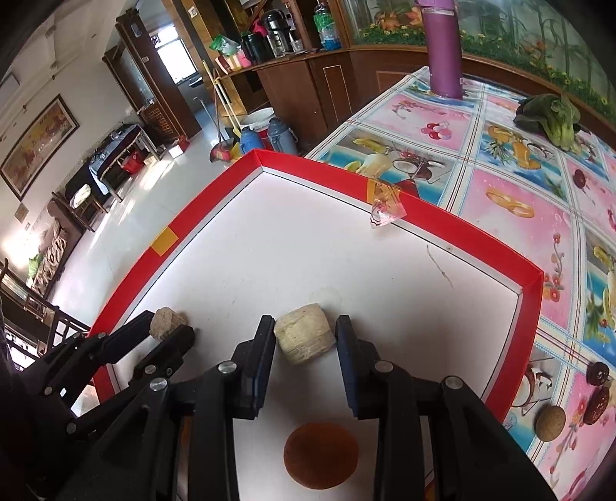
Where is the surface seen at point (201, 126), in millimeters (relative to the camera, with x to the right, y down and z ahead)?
(-1569, -2027, 2930)

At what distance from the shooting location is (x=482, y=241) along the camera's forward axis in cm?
11.4

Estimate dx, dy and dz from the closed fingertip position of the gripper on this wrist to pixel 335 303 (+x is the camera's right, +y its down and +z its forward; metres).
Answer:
(0.017, -0.011, 0.010)

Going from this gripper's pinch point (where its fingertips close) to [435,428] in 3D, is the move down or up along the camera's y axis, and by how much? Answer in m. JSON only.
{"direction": "down", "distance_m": 0.018}

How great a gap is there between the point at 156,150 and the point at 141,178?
497 millimetres

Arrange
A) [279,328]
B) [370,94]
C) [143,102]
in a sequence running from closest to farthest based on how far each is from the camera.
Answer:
1. [279,328]
2. [370,94]
3. [143,102]

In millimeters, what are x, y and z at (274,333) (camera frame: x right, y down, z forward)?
(-15, 35, 110)

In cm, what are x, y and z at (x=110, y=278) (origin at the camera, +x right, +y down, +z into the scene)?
(-175.4, 16.3, 160.4)

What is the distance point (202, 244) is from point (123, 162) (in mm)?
4075

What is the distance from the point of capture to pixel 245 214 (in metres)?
0.202

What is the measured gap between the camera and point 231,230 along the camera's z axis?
0.642 feet

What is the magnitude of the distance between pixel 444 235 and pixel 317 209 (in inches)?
3.82

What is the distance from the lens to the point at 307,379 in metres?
0.117

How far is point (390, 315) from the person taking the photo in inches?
4.98

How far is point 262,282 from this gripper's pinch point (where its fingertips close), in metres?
0.047

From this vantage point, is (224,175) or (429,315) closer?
(429,315)

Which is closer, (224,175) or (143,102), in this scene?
(224,175)

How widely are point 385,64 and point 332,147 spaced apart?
1.144 metres

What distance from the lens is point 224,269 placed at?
0.174 metres

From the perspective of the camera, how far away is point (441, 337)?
11.1 cm

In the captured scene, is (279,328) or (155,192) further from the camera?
(155,192)

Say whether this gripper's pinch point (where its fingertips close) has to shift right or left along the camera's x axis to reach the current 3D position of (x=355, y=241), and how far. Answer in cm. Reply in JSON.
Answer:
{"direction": "right", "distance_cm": 3.4}

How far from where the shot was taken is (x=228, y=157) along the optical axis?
1.873m

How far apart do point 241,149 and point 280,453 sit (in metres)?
1.637

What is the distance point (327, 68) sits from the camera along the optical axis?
38.79 inches

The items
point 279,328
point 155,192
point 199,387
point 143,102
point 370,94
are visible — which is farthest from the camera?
point 143,102
